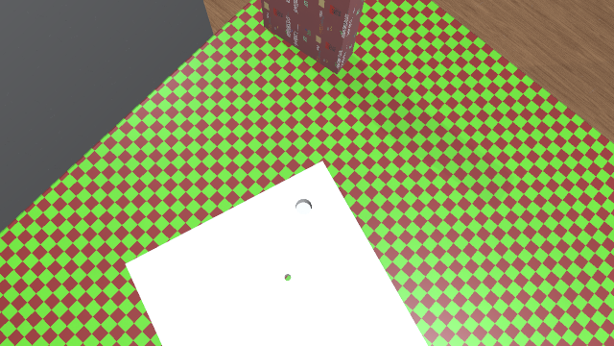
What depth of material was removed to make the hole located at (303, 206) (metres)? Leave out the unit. 0.015
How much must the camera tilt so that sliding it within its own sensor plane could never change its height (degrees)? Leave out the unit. 14
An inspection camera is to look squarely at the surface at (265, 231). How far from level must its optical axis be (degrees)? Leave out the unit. 90
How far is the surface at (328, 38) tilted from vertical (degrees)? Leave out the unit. 0
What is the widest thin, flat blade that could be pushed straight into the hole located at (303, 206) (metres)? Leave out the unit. 0.013
